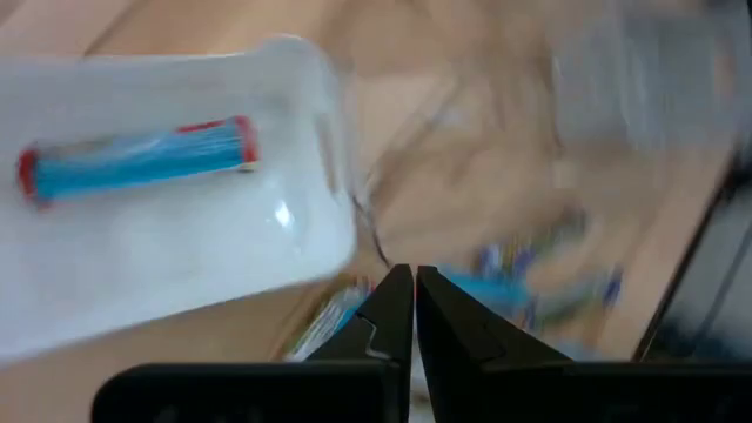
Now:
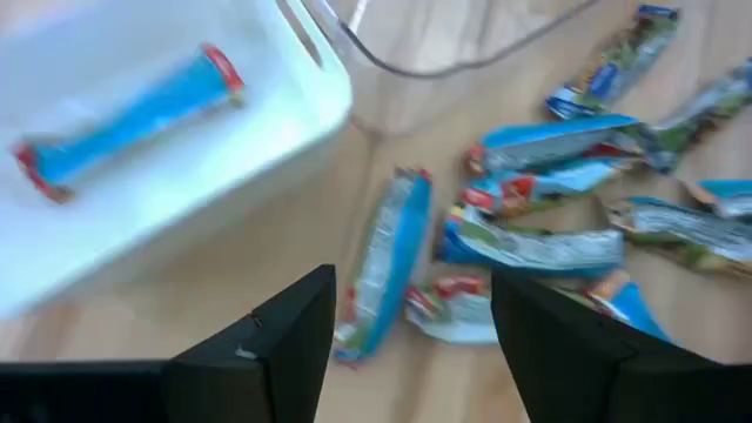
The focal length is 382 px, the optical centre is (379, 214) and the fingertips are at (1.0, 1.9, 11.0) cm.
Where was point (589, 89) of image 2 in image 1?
[512, 254]
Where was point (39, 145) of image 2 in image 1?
[45, 159]
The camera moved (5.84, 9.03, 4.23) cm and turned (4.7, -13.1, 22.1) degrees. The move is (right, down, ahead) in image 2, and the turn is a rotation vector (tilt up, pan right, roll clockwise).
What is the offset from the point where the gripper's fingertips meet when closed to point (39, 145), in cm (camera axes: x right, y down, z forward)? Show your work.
Match in image 1: (45, 159)
Lens distortion: small
Corrected for the turn = (45, 159) rotated by (-4.7, 13.1, -22.1) degrees = (182, 291)
Disparity in y = 291 − 145 = 146 px
Pixels from centre = 291 − 214 = 77 px
Depth = (focal length × move down − pixels from centre × move ahead) ÷ disparity = (382 × 9.03 − 77 × 4.23) ÷ 146 = (3449.46 − 325.71) ÷ 146 = 3123.75 ÷ 146 = 21.4 cm
Right of the camera ≈ -19.3 cm
Down from the camera ≈ -4.0 cm
Offset = (right, down, depth) − fingertips = (-19.3, -4.0, 21.4) − (1.0, 1.9, 11.0) = (-20.3, -5.9, 10.4) cm
Is that point where the fingertips would close? no
